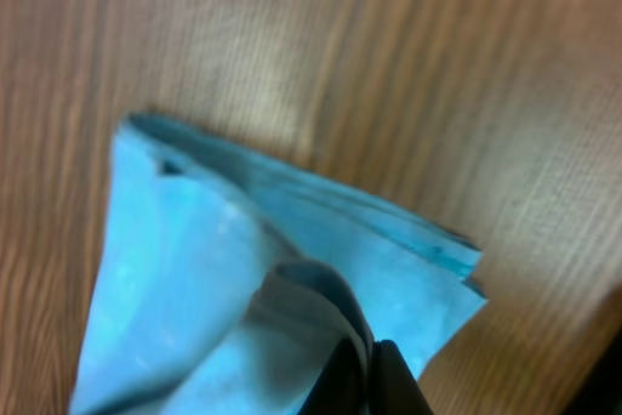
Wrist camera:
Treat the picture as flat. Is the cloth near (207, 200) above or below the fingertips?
above
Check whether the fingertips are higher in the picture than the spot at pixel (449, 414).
yes
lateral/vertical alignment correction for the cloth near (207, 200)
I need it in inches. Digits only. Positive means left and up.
2.9, 0.1
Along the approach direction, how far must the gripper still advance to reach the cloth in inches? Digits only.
3.9
